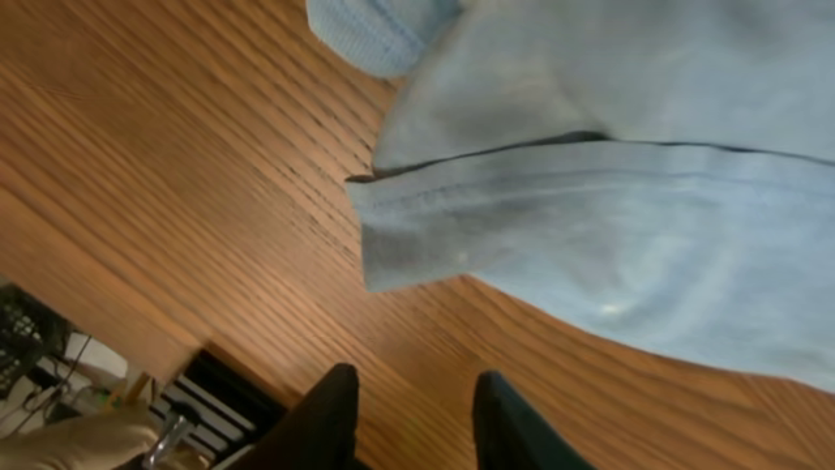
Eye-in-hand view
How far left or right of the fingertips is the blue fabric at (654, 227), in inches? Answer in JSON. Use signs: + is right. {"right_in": 3.3}
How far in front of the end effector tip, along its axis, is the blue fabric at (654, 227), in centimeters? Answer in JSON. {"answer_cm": 6.4}
